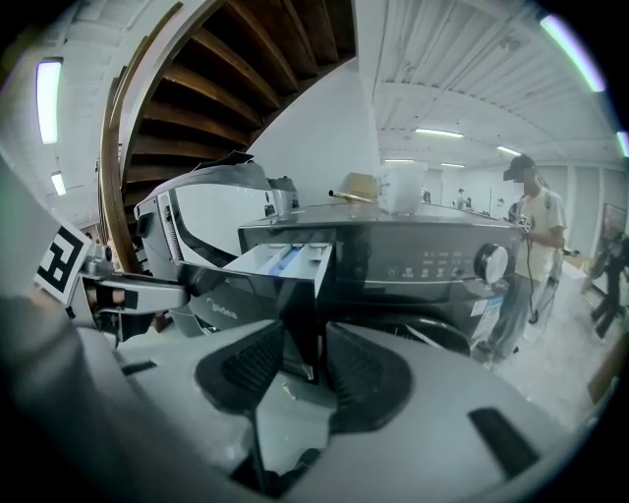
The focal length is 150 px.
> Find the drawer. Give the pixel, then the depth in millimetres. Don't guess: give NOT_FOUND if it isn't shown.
[279, 260], 210 millimeters
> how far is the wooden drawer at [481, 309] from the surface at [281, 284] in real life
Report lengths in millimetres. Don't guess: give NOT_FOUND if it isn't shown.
NOT_FOUND
